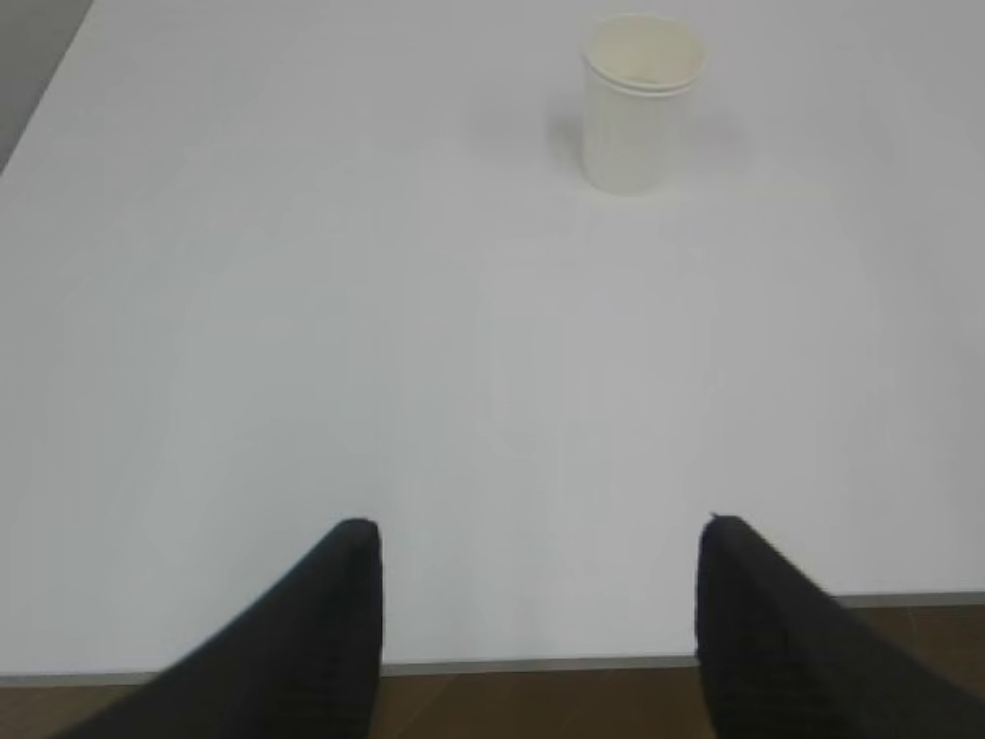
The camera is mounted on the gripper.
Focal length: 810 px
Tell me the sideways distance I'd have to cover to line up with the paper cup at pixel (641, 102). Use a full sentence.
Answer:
I need to move sideways to line up with the paper cup at pixel (641, 102), and the move is 0.060 meters right.
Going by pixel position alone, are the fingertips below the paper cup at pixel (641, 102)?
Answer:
Yes.
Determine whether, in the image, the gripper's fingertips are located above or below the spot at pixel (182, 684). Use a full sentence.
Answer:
The gripper's fingertips appear above the spot at pixel (182, 684) in the image.
